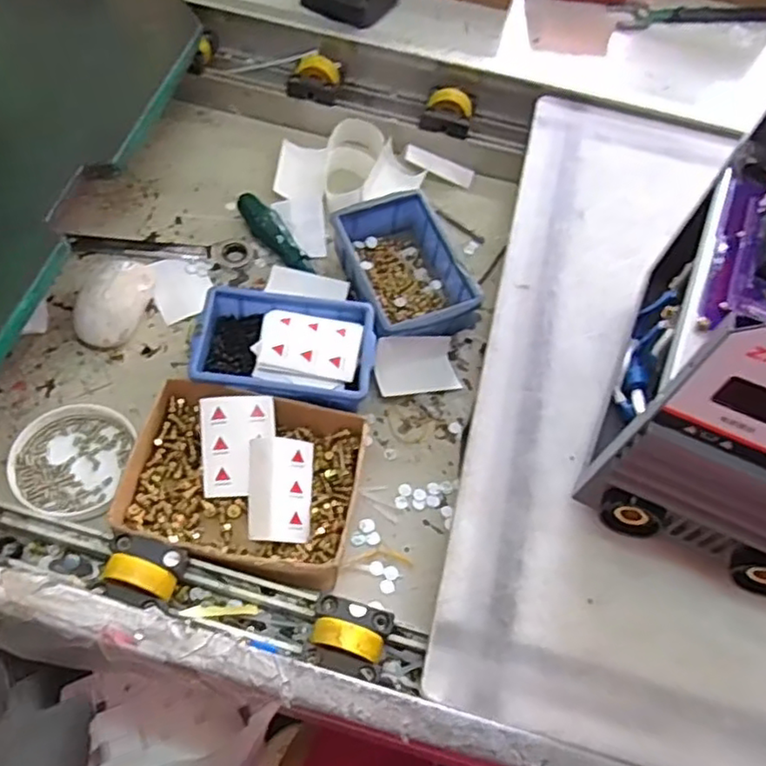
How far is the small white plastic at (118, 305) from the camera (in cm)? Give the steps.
Opposite edges: (111, 260), (111, 350)
Physical size ~ 8.0 cm
Size in pixels = 350 - 260 = 90 px
Focal length ~ 650 px
Depth = focal length * physical size / size in pixels = 650 * 8.0 / 90 = 57.8 cm
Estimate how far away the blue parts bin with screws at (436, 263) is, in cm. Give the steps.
Opposite edges: (364, 202), (444, 335)
Physical size ~ 14.4 cm
Size in pixels = sqrt((444 - 364)**2 + (335 - 202)**2) = 155 px
Depth = focal length * physical size / size in pixels = 650 * 14.4 / 155 = 60.4 cm
